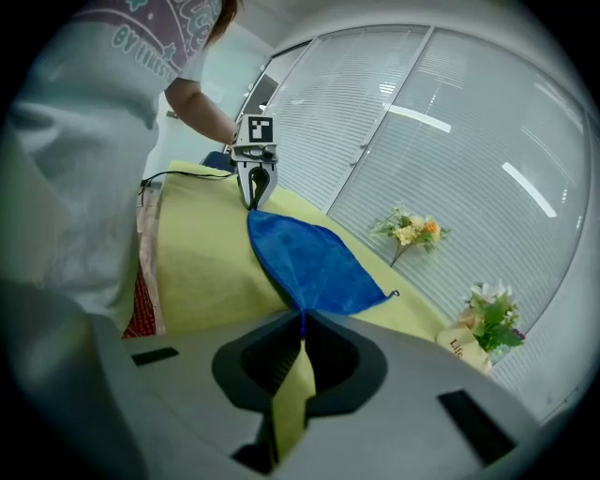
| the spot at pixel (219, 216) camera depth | 22.1 centimeters |
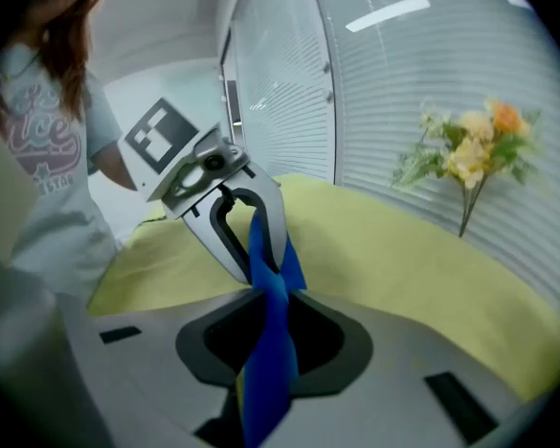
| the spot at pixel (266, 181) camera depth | 13.4 centimeters |
